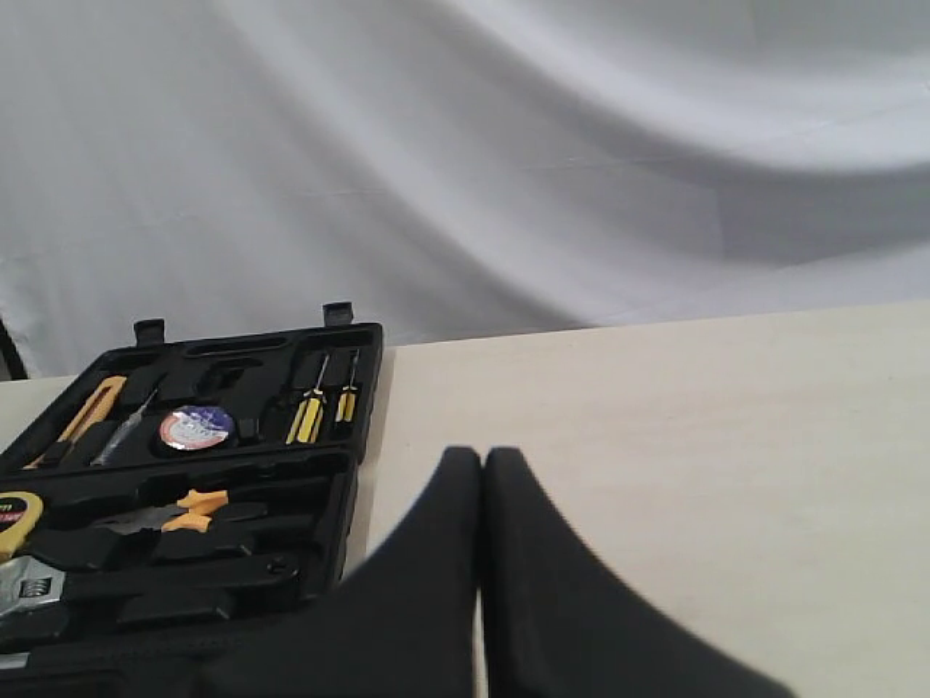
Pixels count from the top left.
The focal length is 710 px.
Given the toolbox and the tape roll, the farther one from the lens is the tape roll.
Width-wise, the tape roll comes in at 5cm.
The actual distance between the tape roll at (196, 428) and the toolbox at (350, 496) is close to 15cm.
